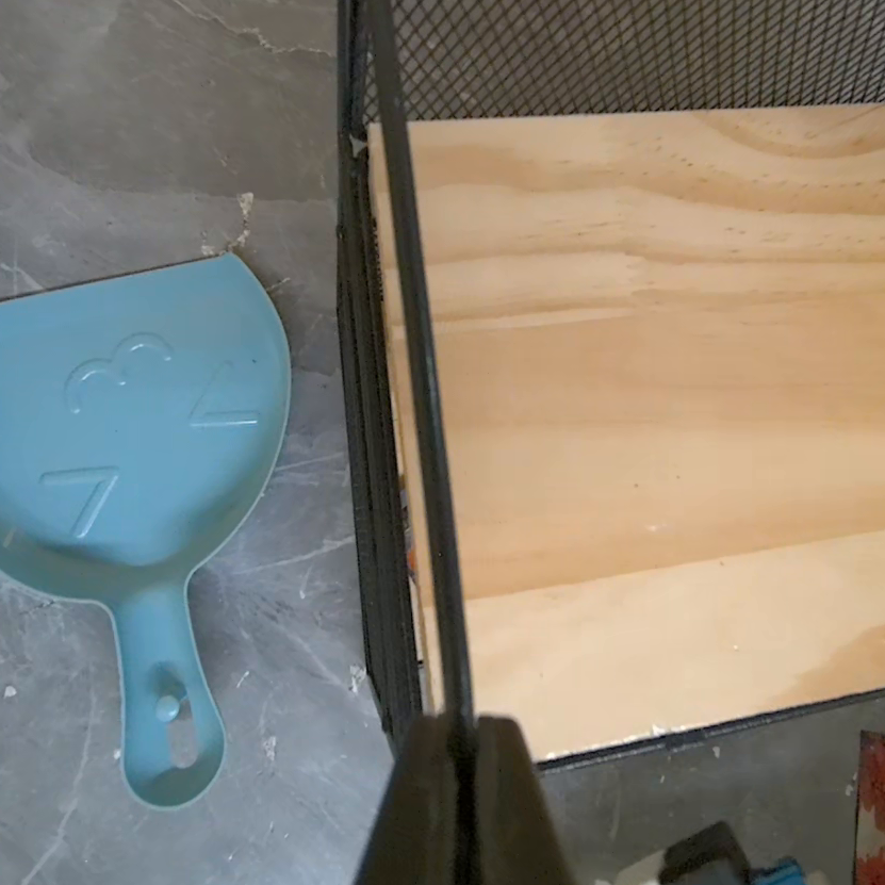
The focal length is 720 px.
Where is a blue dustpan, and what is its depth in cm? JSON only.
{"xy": [115, 388], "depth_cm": 31.6}
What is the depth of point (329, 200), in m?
0.35
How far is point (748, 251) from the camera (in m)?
0.19
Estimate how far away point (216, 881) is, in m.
0.29
